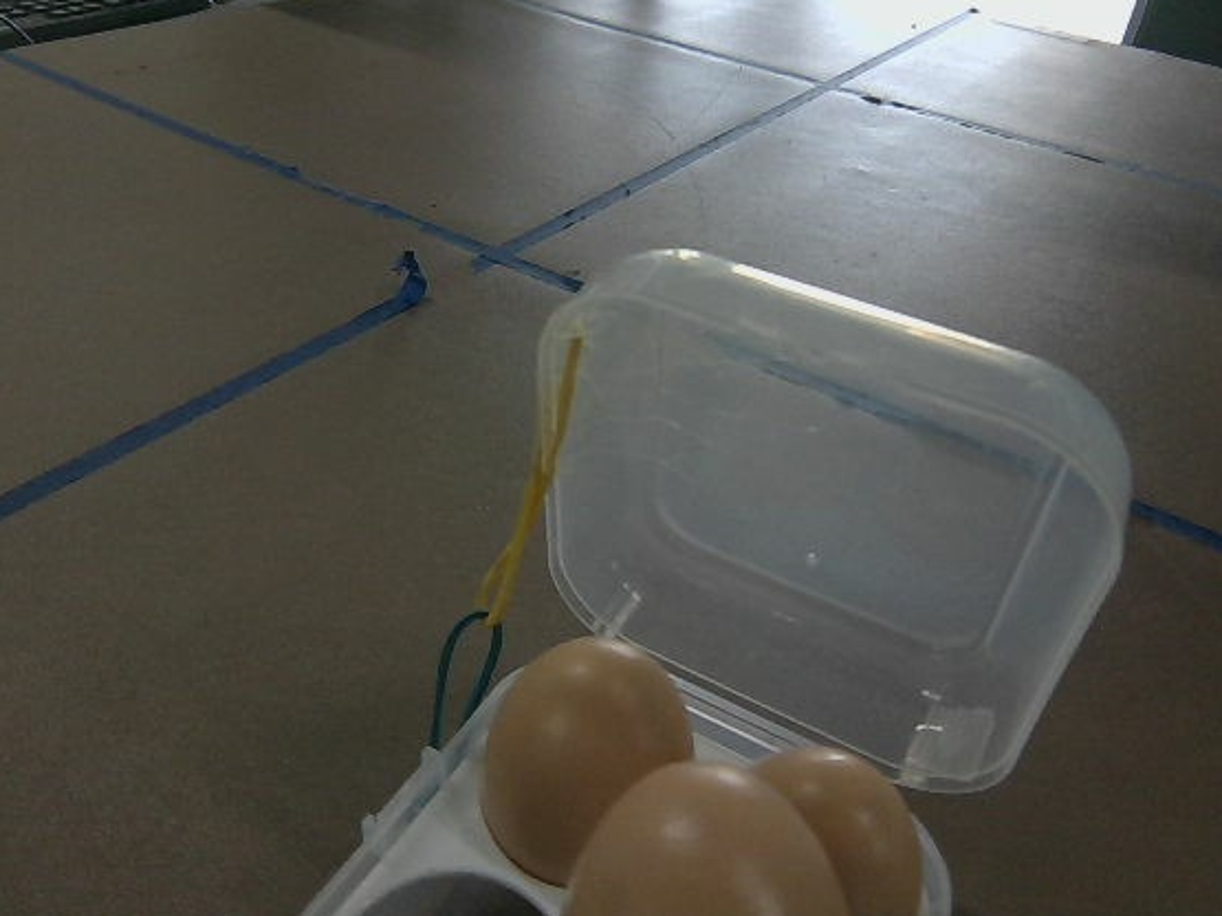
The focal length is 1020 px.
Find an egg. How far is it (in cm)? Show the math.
Pixel: (593, 716)
Edge pixels: (489, 830), (655, 664)
Apparent size = sqrt((655 - 489)^2 + (830 - 664)^2) = 235 px
Actual size: about 4.3 cm
Distance = focal length * actual size / apparent size = 1020 * 4.3 / 235 = 18.7 cm
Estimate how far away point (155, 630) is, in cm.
28.0
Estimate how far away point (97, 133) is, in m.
0.56
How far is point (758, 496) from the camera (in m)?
0.21
